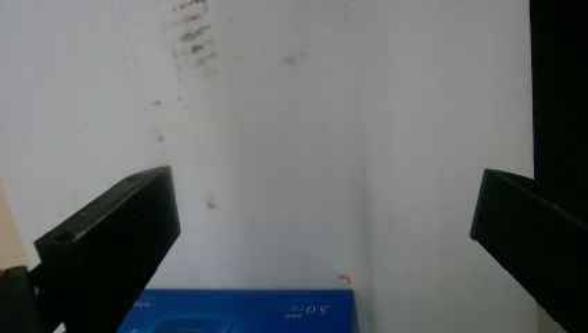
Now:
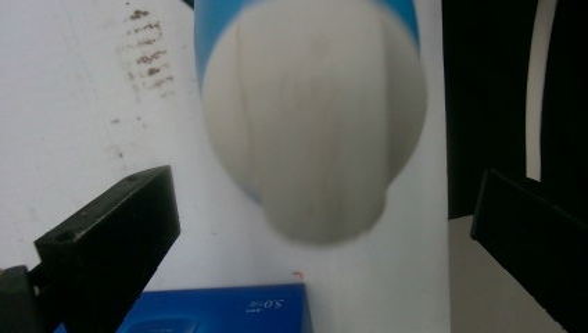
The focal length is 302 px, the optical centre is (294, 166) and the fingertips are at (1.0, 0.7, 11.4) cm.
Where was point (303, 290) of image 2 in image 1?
[351, 297]
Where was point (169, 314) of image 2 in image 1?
[200, 314]
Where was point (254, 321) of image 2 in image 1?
[294, 327]
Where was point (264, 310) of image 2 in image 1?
[306, 315]
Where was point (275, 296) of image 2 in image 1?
[319, 301]
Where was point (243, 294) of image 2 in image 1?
[283, 298]
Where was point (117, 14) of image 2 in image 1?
out of view
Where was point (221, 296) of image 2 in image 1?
[258, 298]
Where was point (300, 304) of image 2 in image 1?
[349, 313]
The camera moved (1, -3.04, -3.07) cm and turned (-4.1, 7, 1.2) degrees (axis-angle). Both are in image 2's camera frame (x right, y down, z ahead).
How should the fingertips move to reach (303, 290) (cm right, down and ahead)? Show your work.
Match in image 1: (351, 297)
Lens distortion: small
Without the rotation = (351, 297) rotated by (4.1, -7, -1.2) degrees = (315, 269)
Shift in y = 269 − 290 = -21 px
Pixels from centre = 269 − 166 = 103 px
Depth = (focal length × move down − pixels from centre × move ahead) ÷ shift = (302 × (-3.04) − 103 × (-3.07)) ÷ (-21) = (-918.08 − (-316.21)) ÷ (-21) = -601.87 ÷ (-21) = 28.7 cm
Right of the camera = (x − centre x) × depth ÷ focal length = (303 − 294) × 28.7 ÷ 302 = 0.9 cm
Down from the camera = (y − centre y) × depth ÷ focal length = (290 − 166) × 28.7 ÷ 302 = 11.8 cm
Offset = (right, down, depth) − fingertips = (0.9, 11.8, 28.7) − (1.0, 0.7, 11.4) = (-0.1, 11.1, 17.3) cm
Is that point where the fingertips would close? no
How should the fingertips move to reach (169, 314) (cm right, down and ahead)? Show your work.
Match in image 1: (200, 314)
Lens distortion: small
Without the rotation = (200, 314) rotated by (4.1, -7, -1.2) degrees = (165, 296)
Shift in y = 296 − 314 = -18 px
Pixels from centre = 296 − 166 = 130 px
Depth = (focal length × move down − pixels from centre × move ahead) ÷ shift = (302 × (-3.04) − 130 × (-3.07)) ÷ (-18) = (-918.08 − (-399.1)) ÷ (-18) = -518.98 ÷ (-18) = 28.8 cm
Right of the camera = (x − centre x) × depth ÷ focal length = (169 − 294) × 28.8 ÷ 302 = -11.9 cm
Down from the camera = (y − centre y) × depth ÷ focal length = (314 − 166) × 28.8 ÷ 302 = 14.1 cm
Offset = (right, down, depth) − fingertips = (-11.9, 14.1, 28.8) − (1.0, 0.7, 11.4) = (-12.9, 13.4, 17.4) cm
Is that point where the fingertips would close? no
